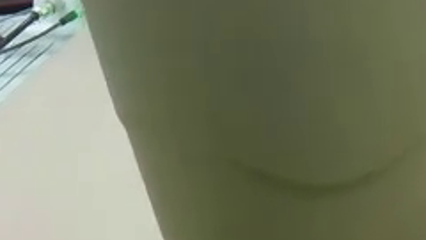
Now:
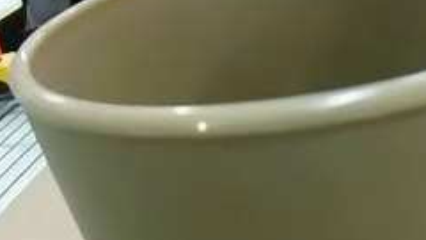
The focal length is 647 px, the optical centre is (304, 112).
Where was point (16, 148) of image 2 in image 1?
out of view
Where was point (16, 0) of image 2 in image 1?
out of view
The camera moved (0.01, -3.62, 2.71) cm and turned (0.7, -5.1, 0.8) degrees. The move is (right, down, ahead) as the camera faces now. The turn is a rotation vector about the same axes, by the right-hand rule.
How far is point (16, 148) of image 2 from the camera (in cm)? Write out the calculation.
Same point in image 1: out of view, so can't triangulate
Depth ≈ 80.1 cm
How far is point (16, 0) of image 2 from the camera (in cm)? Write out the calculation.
Same point in image 1: out of view, so can't triangulate
Depth ≈ 119.3 cm
